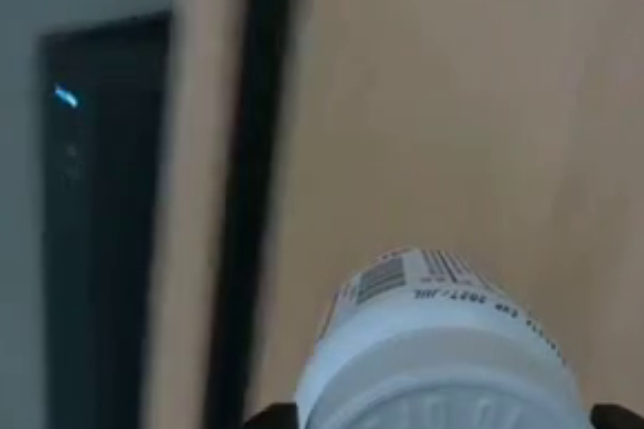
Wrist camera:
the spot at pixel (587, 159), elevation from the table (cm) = 0.0
